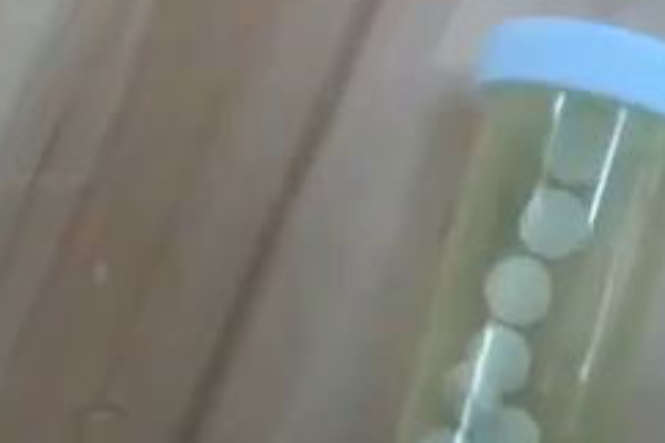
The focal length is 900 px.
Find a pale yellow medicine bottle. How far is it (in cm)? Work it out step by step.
Pixel: (550, 317)
Edges: (430, 309), (631, 355)
Size in the image = √((631 − 430)² + (355 − 309)²) = 206 px
Physical size ≈ 2.4 cm
Depth = focal length × physical size ÷ size in the image = 900 × 2.4 ÷ 206 = 10.5 cm
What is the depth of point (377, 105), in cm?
10.2
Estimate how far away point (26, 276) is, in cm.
10.0
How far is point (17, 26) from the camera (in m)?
0.098
